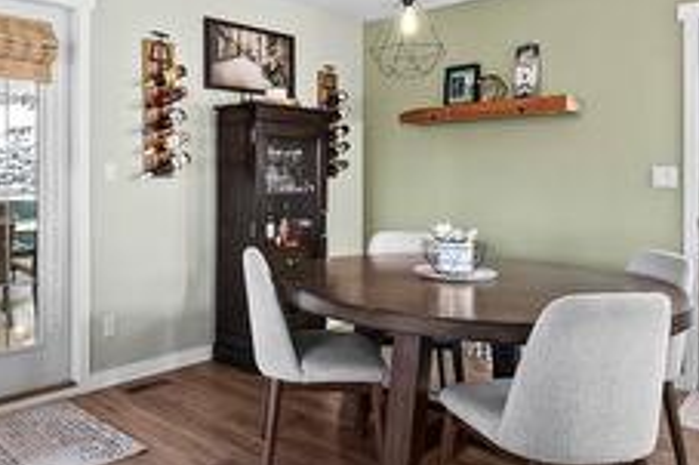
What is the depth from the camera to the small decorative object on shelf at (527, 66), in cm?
403.9
